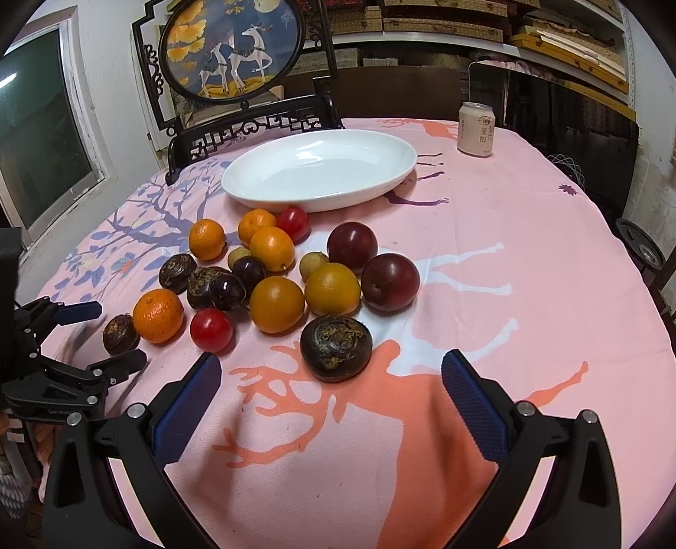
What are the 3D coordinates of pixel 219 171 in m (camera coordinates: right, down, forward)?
(-0.216, -0.189, 0.427)

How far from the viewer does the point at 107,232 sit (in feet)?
1.167

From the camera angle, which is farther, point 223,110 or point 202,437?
point 223,110

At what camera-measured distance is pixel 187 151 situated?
48.9 cm

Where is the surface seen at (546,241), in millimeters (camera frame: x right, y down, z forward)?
(208, -34, 205)

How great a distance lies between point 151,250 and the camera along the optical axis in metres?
0.273

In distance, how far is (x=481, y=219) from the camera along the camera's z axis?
239mm

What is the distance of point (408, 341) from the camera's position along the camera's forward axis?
0.520 feet

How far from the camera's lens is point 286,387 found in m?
0.144

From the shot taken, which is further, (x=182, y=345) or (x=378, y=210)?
(x=378, y=210)

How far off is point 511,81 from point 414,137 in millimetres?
2884

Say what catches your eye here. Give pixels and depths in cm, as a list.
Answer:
- plate (397, 177): 25.0 cm

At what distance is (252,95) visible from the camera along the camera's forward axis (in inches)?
17.34

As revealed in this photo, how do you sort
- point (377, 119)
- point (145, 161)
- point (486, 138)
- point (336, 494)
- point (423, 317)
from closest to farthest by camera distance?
point (336, 494) < point (423, 317) < point (486, 138) < point (377, 119) < point (145, 161)

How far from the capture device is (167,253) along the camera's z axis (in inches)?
10.31

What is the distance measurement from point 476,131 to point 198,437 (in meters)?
0.503

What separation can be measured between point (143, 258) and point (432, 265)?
1.043ft

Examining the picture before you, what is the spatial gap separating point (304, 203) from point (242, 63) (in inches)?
16.67
